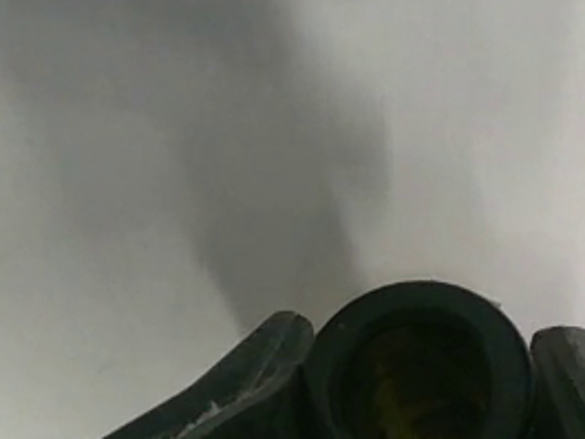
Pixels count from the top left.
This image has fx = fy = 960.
[request] How much distance separates the camera from the spot at pixel (259, 43)? Round it.
[reply] approximately 6 inches
[request] Is the spot at pixel (303, 400) in excess of 3.1 inches from the lens?
[reply] yes
[request] Please tell me the depth of the spot at pixel (54, 195) as seen from the camera. Round it.
[reply] approximately 7 inches
